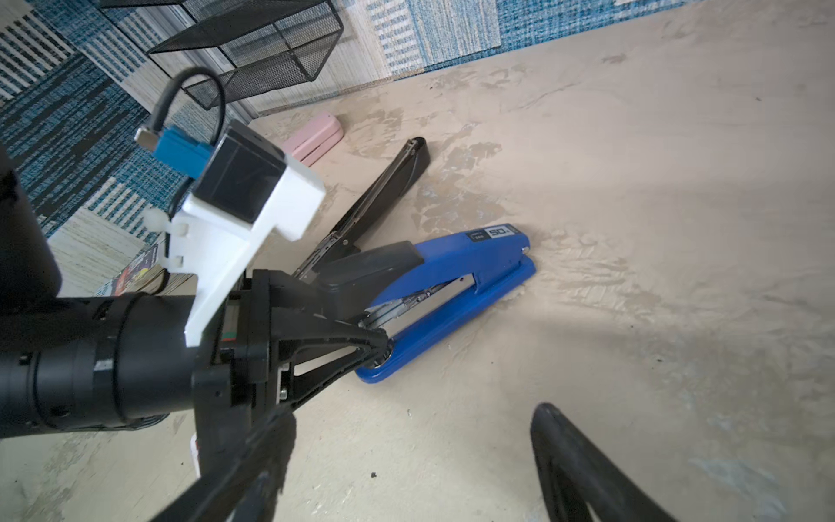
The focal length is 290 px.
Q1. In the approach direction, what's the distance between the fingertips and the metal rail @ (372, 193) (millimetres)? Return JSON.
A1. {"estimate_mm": 254}

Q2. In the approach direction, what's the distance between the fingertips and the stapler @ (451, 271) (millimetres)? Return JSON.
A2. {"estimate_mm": 106}

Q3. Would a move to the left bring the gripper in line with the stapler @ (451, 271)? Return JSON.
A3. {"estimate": false}

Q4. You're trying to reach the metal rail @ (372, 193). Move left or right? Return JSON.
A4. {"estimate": "left"}

